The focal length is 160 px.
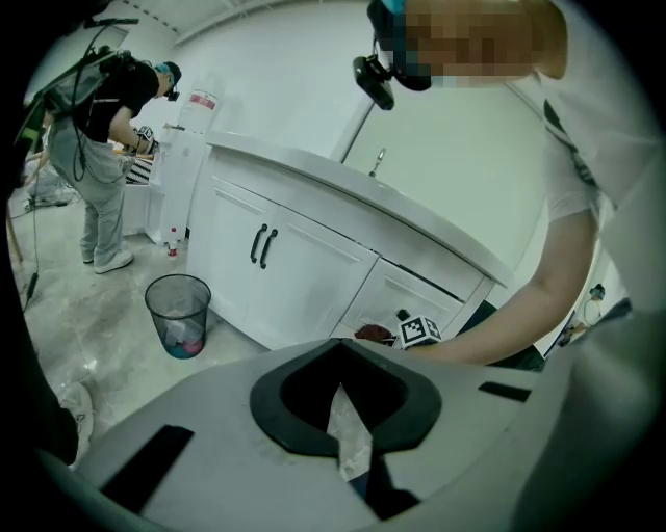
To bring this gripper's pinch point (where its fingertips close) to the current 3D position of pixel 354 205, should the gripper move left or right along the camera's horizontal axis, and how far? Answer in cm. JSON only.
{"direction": "right", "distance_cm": 3.2}

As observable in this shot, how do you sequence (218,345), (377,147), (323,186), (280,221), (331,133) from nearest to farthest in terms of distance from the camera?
(323,186), (280,221), (218,345), (331,133), (377,147)

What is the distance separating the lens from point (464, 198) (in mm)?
816

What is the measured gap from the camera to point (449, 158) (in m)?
0.773

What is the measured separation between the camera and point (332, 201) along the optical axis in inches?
14.16

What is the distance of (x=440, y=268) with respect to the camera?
1.167 ft

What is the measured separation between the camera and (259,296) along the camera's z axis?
472 millimetres

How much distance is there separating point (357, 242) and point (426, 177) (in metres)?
0.845

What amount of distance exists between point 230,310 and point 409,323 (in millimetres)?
605

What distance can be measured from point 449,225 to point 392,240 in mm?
131

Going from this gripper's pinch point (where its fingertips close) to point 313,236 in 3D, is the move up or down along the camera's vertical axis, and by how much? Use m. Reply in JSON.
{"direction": "up", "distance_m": 0.125}

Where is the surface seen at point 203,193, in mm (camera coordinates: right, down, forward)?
(-463, -246, 418)

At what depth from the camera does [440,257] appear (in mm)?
348

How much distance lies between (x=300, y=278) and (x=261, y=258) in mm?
125

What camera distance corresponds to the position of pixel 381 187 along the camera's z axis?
30.1 cm

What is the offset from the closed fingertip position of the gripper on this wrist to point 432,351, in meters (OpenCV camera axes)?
(0.188, 0.128, 0.162)

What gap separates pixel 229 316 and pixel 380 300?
0.562 meters

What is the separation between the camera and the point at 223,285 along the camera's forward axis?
1.620ft

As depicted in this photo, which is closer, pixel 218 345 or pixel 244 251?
pixel 244 251

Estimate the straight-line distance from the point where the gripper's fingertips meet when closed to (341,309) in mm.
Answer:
332

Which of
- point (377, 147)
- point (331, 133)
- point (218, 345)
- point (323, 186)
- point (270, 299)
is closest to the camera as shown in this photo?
point (323, 186)

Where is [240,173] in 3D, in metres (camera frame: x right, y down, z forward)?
(-0.281, -0.268, 0.377)

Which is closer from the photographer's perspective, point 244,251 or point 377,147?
point 244,251

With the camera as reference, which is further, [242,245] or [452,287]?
[242,245]

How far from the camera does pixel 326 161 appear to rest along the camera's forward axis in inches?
12.00

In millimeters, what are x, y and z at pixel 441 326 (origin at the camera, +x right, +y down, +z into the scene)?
(309, 185, 398)

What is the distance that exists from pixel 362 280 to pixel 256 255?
1.023 ft
